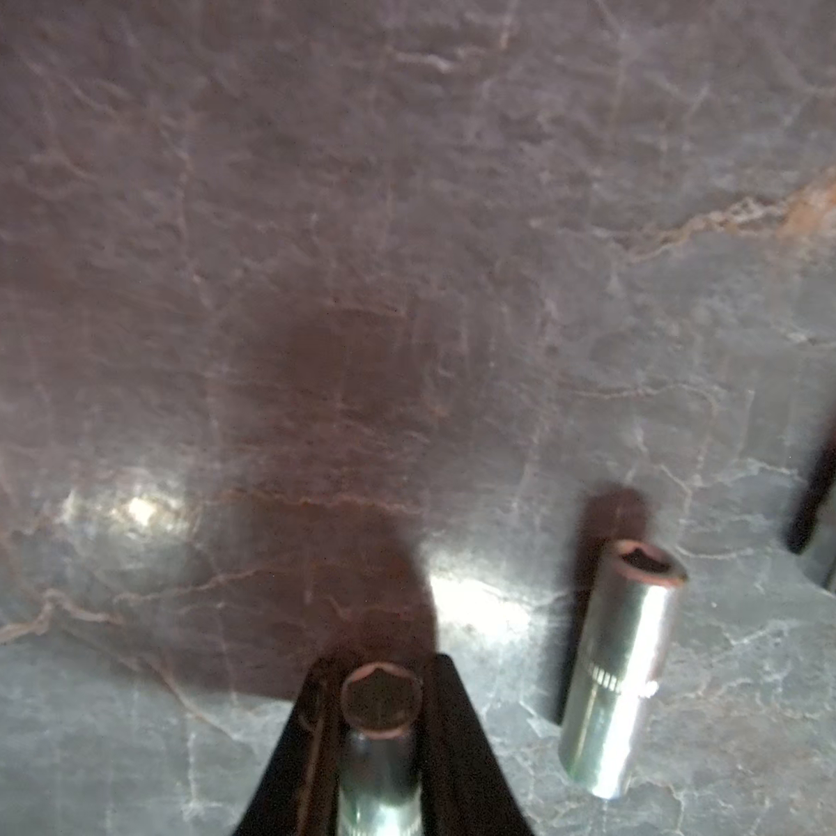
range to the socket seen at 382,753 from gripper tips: 1.6 cm
